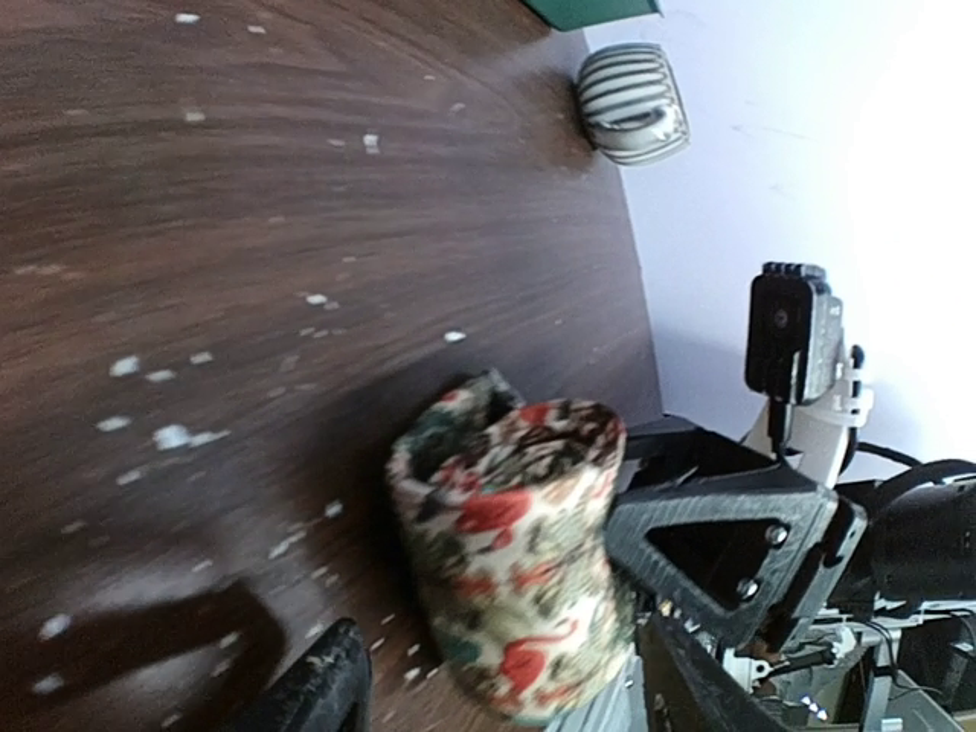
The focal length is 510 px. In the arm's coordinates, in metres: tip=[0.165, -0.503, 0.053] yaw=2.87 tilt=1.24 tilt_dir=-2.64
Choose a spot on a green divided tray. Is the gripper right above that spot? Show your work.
Green divided tray: pixel (568, 22)
Where the gripper would land: (348, 617)
Error right in the picture ≈ 0.126 m
Error up in the picture ≈ 0.364 m
Picture right, in the arm's axes = (cos(yaw), sin(yaw)) = (cos(2.87), sin(2.87)) = (-0.963, 0.268)
Picture up, in the arm's axes = (-sin(yaw), cos(yaw)) = (-0.268, -0.963)
Move = error right * picture right + error up * picture up = 0.126 * (-0.963, 0.268) + 0.364 * (-0.268, -0.963) = (-0.219, -0.317) m
New position = tip + move = (0.165, -0.503) + (-0.219, -0.317) = (-0.054, -0.820) m
Length of the move = sqrt((-0.219)^2 + (-0.317)^2) = 0.385 m
Lined up (within 0.02 m)? 0.385 >= 0.02, so no
